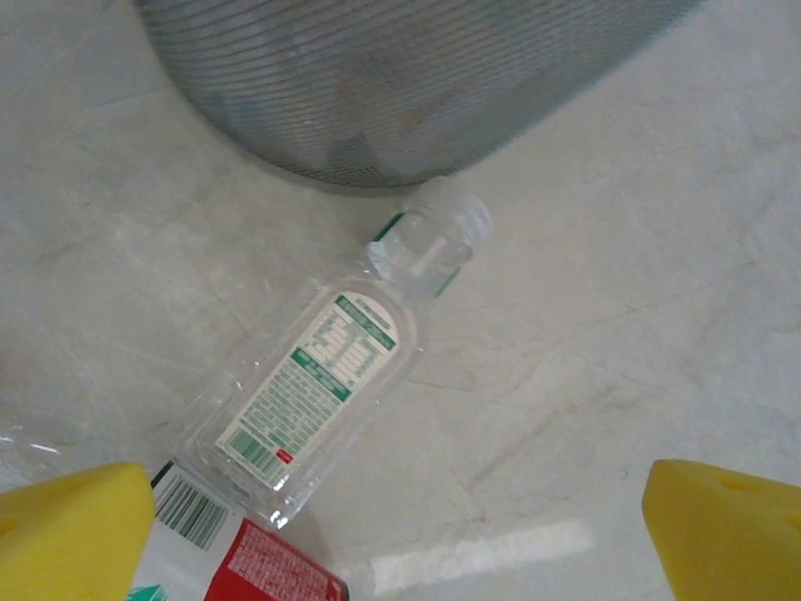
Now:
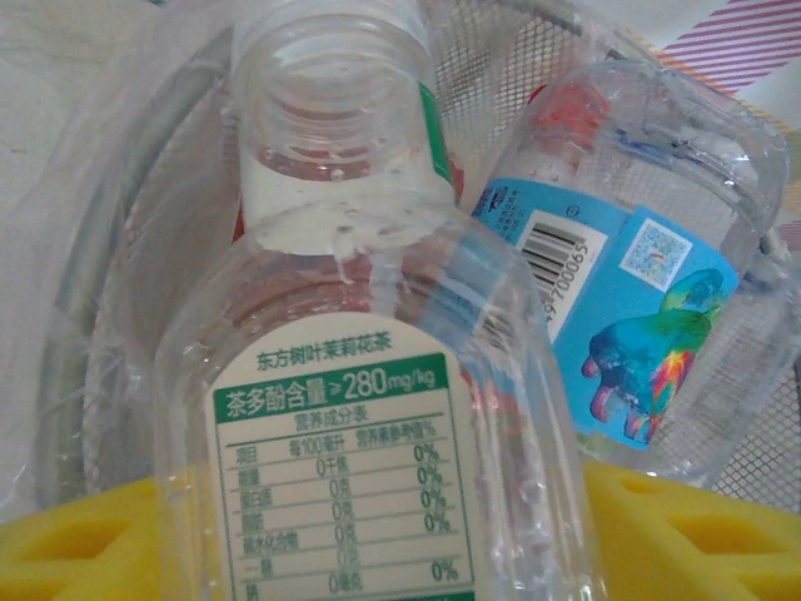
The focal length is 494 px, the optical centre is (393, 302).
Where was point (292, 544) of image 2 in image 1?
moved
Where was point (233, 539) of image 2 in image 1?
moved
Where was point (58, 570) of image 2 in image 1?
on the gripper
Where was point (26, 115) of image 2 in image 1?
out of view
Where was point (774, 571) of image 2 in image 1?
on the gripper
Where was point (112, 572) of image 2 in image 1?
on the gripper
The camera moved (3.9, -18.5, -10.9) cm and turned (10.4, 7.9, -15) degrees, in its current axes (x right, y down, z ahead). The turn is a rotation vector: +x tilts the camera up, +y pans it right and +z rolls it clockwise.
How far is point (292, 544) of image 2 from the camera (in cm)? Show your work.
Same point in image 1: it moved, so can't triangulate
Estimated depth: about 5.9 cm
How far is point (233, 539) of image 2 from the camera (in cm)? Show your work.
Same point in image 1: it moved, so can't triangulate
Estimated depth: about 6.0 cm
